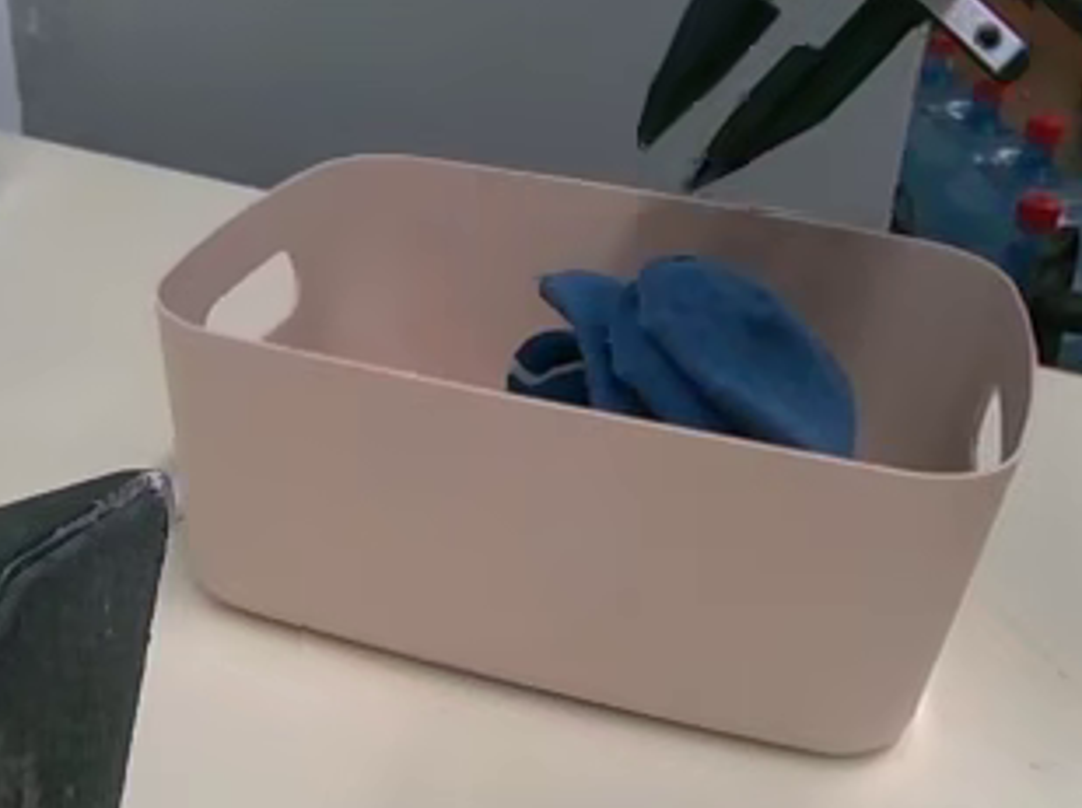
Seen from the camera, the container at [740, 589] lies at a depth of 34 centimetres.
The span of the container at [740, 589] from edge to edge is 21 centimetres.
